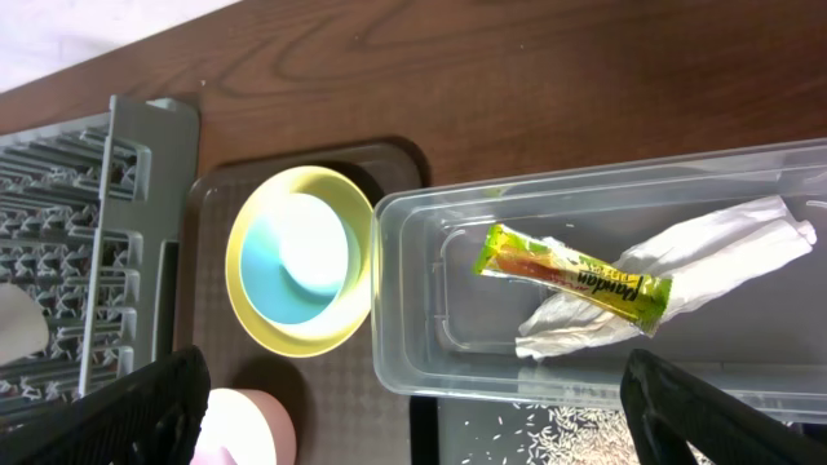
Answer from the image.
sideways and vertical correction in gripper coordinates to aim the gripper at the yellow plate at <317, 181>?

Left 9.4 cm; down 5.7 cm

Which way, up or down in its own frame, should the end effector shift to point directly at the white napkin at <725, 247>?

Down

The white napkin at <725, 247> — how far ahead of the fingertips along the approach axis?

17.5 cm

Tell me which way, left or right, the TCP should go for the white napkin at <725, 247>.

Right

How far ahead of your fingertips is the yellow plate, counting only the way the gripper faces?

32.6 cm

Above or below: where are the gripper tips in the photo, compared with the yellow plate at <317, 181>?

Below

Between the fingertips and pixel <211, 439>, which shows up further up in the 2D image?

The fingertips

